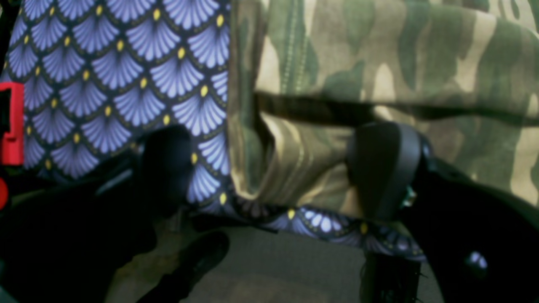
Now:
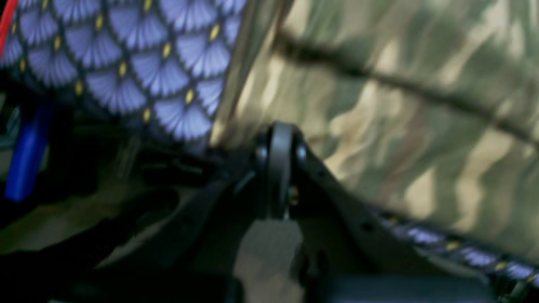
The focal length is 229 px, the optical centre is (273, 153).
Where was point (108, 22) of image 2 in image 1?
[115, 109]
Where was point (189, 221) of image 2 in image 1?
on the gripper
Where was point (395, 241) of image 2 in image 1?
on the gripper
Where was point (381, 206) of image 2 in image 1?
hidden
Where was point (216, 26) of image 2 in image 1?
[205, 85]
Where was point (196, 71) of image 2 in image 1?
[196, 131]
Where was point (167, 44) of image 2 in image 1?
[166, 114]
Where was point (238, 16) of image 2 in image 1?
[222, 69]
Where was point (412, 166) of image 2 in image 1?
hidden
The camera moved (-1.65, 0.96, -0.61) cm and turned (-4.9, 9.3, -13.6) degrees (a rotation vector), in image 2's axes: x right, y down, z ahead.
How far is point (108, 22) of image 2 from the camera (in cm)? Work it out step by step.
Same point in image 1: (115, 109)
Lens distortion: small
Without the rotation = (115, 109) rotated by (4.9, -9.3, 13.6) degrees = (68, 33)
Shift in x = 68 - 108 = -40 px
Pixels from centre = 68 - 273 = -205 px
Depth = (focal length · move right - pixels from centre · move ahead) / shift = (229 · (-1.65) - (-205) · (-0.61)) / (-40) = (-377.85 - 125.05) / (-40) = -502.9 / (-40) = 12.6 cm
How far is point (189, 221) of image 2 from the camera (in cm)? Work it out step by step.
Same point in image 1: it moves with the camera, so can't triangulate
Depth ≈ 6.3 cm
